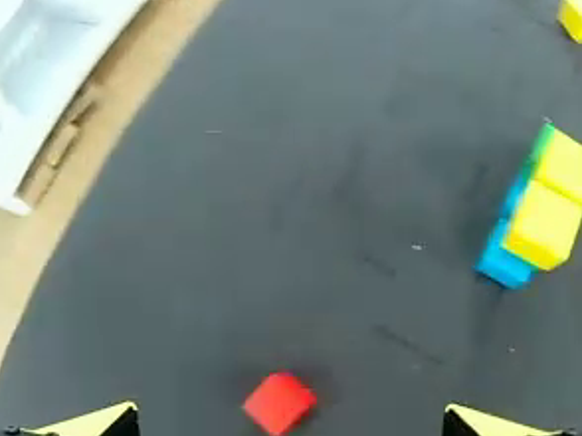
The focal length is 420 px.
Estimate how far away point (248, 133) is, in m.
0.33
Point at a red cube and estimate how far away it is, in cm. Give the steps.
Position in the image: (280, 401)
Edge pixels: (259, 382), (299, 423)
Apparent span = √((299 − 259)² + (423 − 382)²) = 57 px
Physical span ≈ 3.6 cm
Depth = focal length × physical span ÷ apparent span = 420 × 3.6 ÷ 57 = 26.5 cm
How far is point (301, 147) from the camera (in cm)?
31.1
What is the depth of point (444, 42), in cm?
29.7
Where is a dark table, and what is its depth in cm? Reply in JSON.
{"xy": [290, 171], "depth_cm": 30.9}
